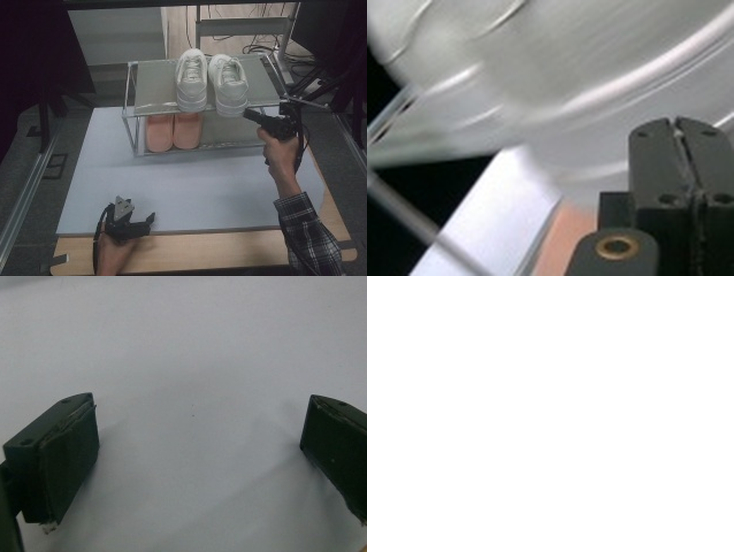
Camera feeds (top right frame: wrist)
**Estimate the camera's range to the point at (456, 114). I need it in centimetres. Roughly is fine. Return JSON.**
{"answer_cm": 22}

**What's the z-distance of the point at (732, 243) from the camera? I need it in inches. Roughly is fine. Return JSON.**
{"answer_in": 3}

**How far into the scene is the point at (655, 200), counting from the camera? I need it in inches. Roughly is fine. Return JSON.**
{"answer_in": 3}

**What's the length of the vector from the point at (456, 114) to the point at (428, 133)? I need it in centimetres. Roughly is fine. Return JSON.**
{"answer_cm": 11}

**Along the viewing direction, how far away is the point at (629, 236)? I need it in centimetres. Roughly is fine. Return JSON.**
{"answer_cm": 7}

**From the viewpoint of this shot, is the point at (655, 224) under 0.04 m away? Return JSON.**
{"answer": false}

